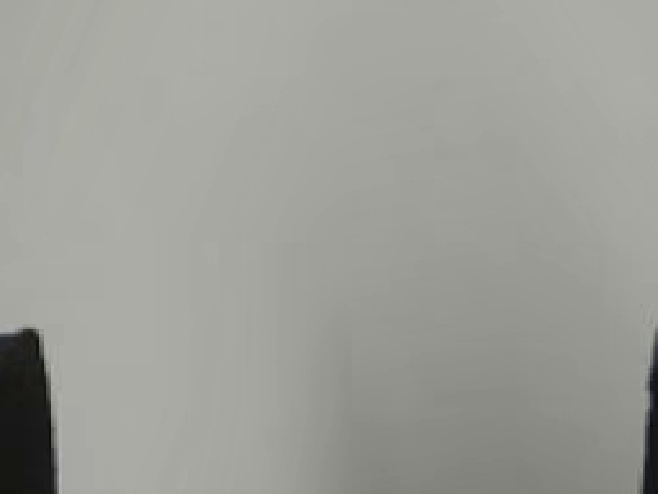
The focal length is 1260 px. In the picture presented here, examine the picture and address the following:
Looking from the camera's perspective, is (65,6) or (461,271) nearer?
(461,271)

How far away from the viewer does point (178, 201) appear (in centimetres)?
40.2

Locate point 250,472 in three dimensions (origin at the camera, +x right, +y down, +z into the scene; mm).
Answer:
(-21, 61, 353)

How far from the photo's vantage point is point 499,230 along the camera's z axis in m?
0.38

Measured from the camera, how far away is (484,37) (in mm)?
424

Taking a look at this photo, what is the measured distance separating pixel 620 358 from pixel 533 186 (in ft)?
0.21

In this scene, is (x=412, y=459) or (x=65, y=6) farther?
(x=65, y=6)

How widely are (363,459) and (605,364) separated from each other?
73mm

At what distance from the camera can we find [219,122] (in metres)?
0.42

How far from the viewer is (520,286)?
373 millimetres

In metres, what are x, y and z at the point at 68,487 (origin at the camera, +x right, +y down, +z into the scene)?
(-0.072, 0.066, 0.356)

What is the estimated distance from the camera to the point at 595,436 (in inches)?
13.67

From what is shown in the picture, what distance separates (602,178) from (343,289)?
0.09 metres

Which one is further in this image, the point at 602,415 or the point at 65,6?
the point at 65,6

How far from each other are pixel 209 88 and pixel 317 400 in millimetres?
122

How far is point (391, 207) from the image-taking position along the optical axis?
392mm

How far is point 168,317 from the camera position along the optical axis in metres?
0.38

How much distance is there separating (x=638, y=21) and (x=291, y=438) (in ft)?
0.60

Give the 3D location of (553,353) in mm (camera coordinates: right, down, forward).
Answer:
(64, 30, 361)

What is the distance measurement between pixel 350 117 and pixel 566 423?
0.409 ft

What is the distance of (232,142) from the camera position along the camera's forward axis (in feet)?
1.35
